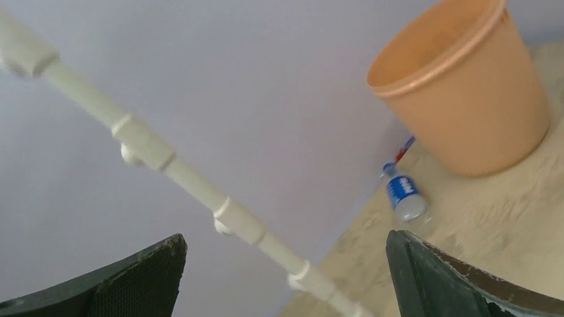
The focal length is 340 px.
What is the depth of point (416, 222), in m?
0.63
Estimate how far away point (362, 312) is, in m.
0.54
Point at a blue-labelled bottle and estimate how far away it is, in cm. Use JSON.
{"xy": [408, 202], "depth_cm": 61.9}
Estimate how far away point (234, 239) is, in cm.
71.2
